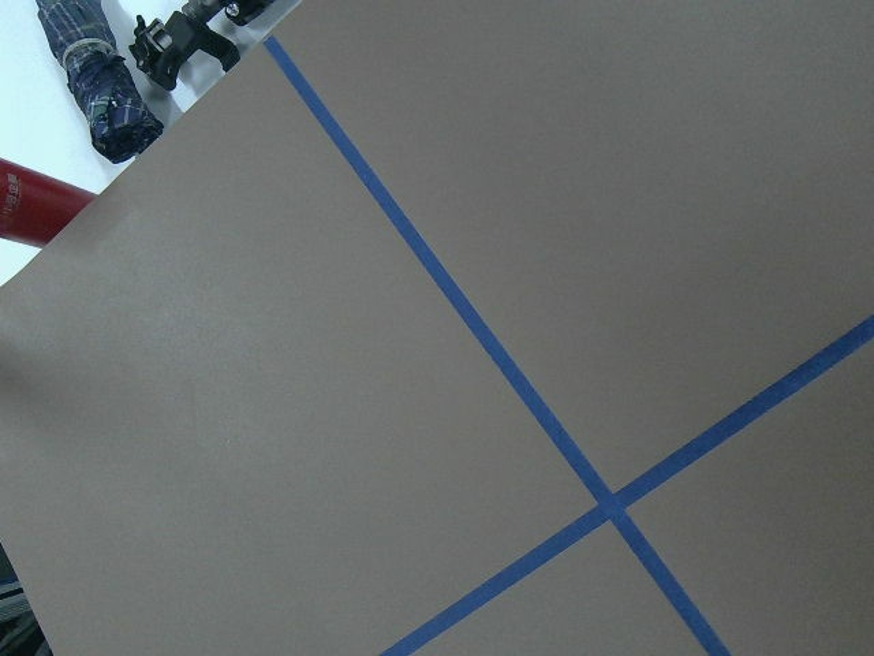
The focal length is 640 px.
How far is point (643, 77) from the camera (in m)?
0.386
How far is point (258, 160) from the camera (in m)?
0.458
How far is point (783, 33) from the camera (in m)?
0.366
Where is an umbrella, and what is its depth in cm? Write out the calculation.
Pixel: (123, 123)
Edges: (68, 86), (122, 59)
Size in the image = sqrt((122 - 68)**2 + (86 - 59)**2) = 60 px
True size ~ 5.4 cm
Depth = focal length * true size / size in the image = 640 * 5.4 / 60 = 57.6 cm
